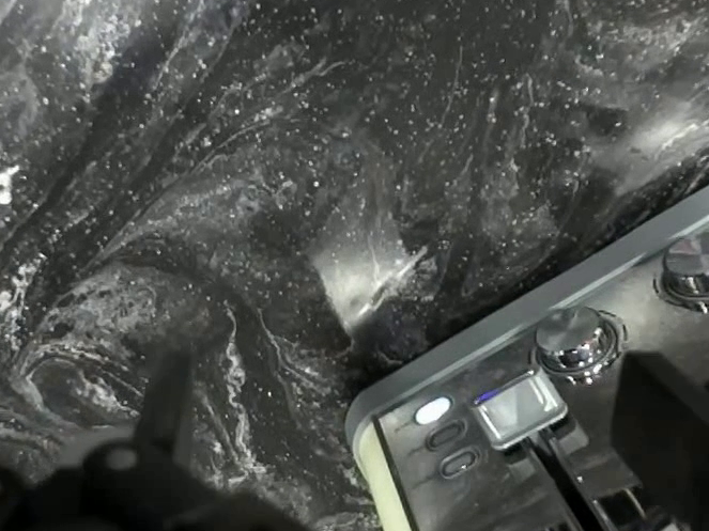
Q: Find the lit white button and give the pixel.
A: (433,410)
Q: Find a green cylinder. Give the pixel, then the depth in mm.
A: Not found
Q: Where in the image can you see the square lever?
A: (518,410)
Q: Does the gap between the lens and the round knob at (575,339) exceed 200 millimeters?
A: Yes
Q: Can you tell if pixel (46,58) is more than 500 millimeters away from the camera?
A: No
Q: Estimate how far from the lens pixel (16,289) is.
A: 332 millimeters
